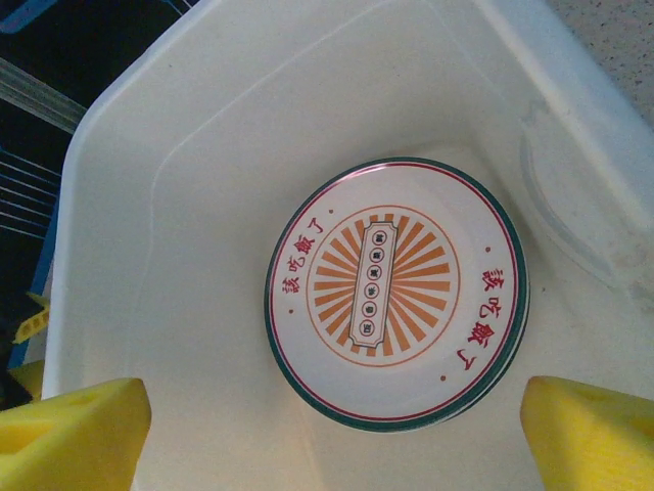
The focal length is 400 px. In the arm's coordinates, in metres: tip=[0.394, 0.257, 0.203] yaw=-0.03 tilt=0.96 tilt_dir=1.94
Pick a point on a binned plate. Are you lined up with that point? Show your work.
Binned plate: pixel (399, 283)
Spot straight below the gripper: (479, 408)
Offset right in the picture ≈ -0.038 m
Offset up in the picture ≈ 0.078 m
Picture right, in the arm's axes = (cos(yaw), sin(yaw)) = (cos(-0.03), sin(-0.03)) = (1.000, -0.030)
Picture up, in the arm's axes = (-sin(yaw), cos(yaw)) = (0.030, 1.000)
Move = offset right * picture right + offset up * picture up = -0.038 * (1.000, -0.030) + 0.078 * (0.030, 1.000) = (-0.036, 0.079) m
Target = tip + move = (0.394, 0.257) + (-0.036, 0.079) = (0.358, 0.336) m
Distance to move = sqrt((-0.036)^2 + 0.079^2) = 0.087 m
Lined up (within 0.02 m)? 0.087 >= 0.02, so no
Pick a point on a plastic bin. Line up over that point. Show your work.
Plastic bin: pixel (258, 99)
Spot straight below the gripper: (479, 408)
Offset right in the picture ≈ -0.084 m
Offset up in the picture ≈ 0.177 m
Picture right, in the arm's axes = (cos(yaw), sin(yaw)) = (cos(-0.03), sin(-0.03)) = (1.000, -0.030)
Picture up, in the arm's axes = (-sin(yaw), cos(yaw)) = (0.030, 1.000)
Move = offset right * picture right + offset up * picture up = -0.084 * (1.000, -0.030) + 0.177 * (0.030, 1.000) = (-0.079, 0.180) m
Target = tip + move = (0.394, 0.257) + (-0.079, 0.180) = (0.315, 0.437) m
Distance to move = sqrt((-0.079)^2 + 0.180^2) = 0.197 m
Lined up already (within 0.02 m)? 0.197 >= 0.02, so no
